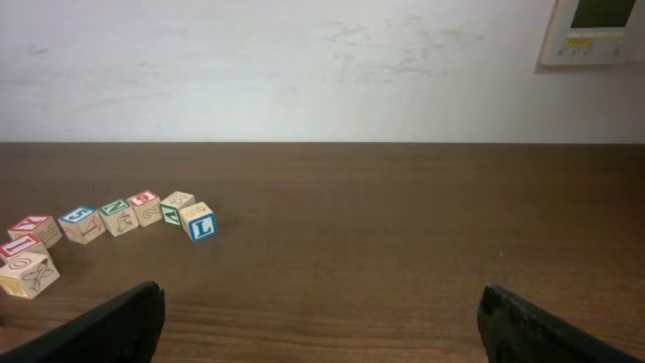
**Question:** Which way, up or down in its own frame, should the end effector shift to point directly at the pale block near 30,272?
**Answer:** Down.

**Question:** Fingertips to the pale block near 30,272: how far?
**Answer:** Roughly 35.2 cm.

